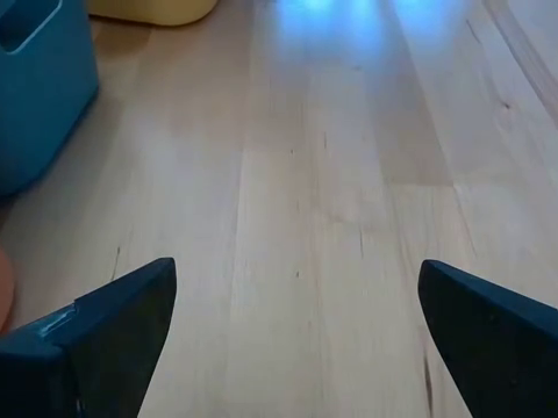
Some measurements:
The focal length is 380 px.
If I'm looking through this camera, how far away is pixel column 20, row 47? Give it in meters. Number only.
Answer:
0.183
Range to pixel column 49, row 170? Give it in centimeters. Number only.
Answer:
23.5
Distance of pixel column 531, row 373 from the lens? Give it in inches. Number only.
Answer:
2.7
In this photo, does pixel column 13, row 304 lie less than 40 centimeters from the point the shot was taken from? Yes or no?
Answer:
yes
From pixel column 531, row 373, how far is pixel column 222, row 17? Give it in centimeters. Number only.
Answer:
36.5
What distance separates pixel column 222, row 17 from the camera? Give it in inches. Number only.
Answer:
13.9
